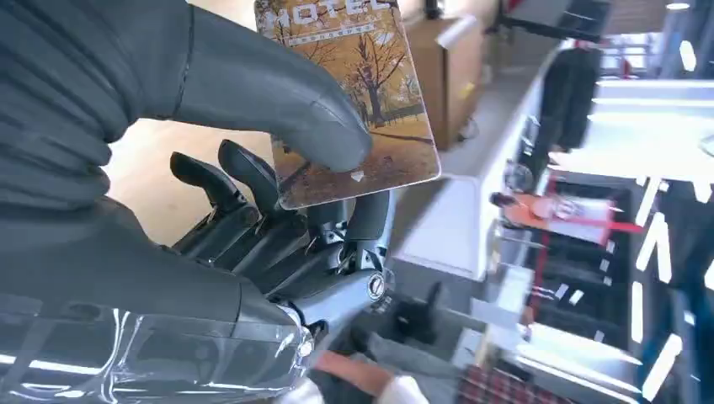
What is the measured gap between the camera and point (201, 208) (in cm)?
44.3

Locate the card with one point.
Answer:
[357,93]

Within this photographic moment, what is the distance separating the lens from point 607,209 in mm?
642

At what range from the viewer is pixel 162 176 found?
392 millimetres
